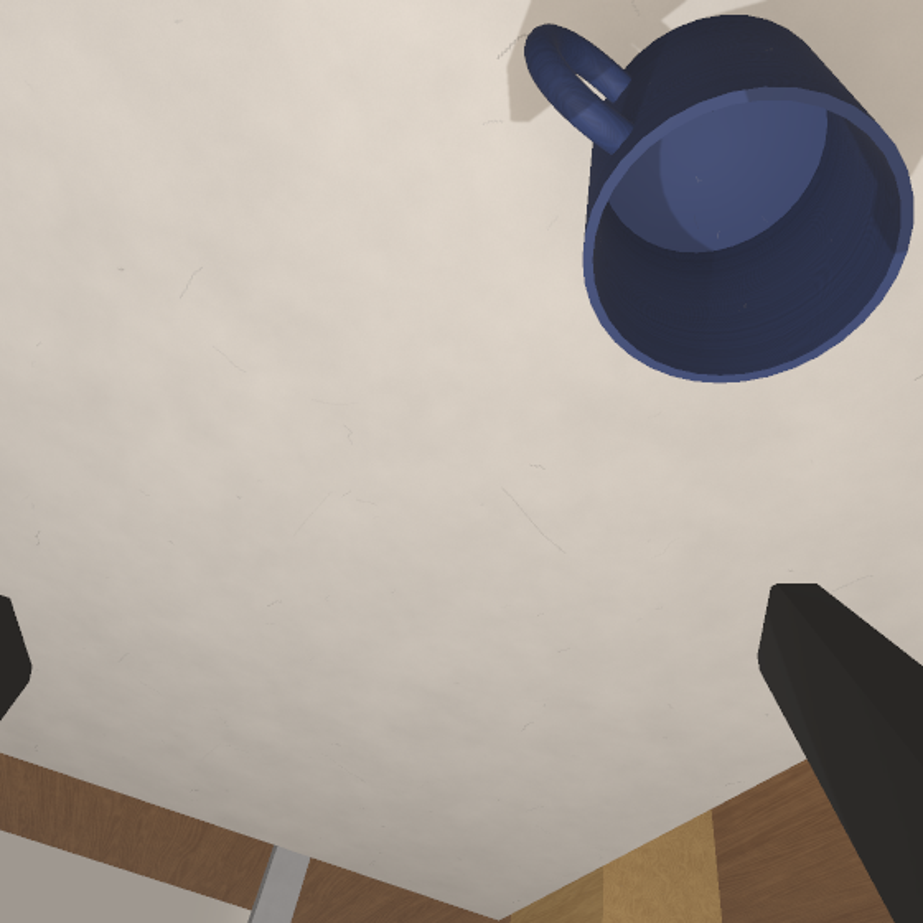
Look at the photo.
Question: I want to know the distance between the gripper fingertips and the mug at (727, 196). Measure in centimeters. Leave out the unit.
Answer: 24.7

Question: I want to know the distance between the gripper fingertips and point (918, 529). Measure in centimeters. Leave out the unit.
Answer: 37.4

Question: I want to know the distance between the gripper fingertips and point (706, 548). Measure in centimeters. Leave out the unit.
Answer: 34.6

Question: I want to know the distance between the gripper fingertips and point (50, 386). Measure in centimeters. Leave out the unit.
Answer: 39.4

